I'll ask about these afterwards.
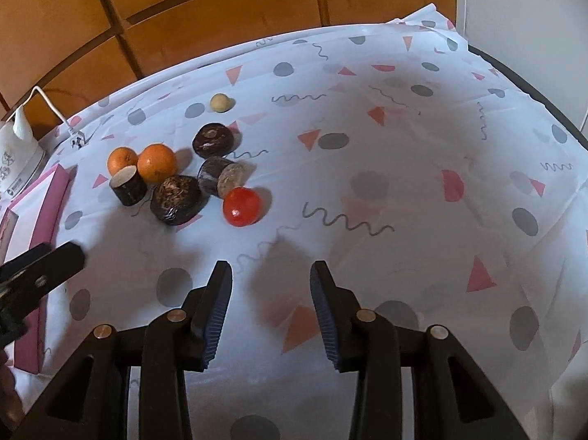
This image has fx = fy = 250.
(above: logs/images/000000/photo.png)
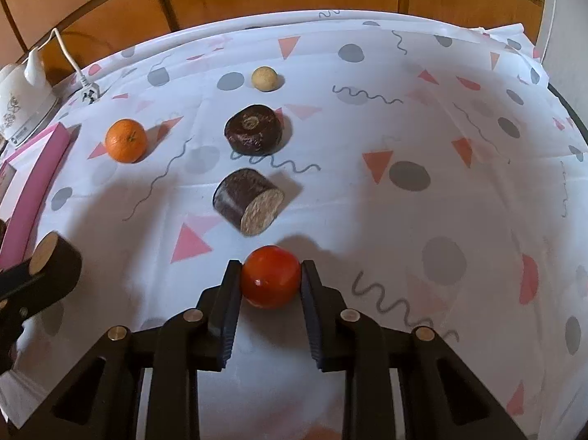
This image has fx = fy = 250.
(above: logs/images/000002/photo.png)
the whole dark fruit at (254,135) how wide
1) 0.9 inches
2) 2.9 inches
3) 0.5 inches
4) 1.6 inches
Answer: 4)
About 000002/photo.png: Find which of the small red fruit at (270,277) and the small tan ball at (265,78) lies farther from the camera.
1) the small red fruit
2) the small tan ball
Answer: 2)
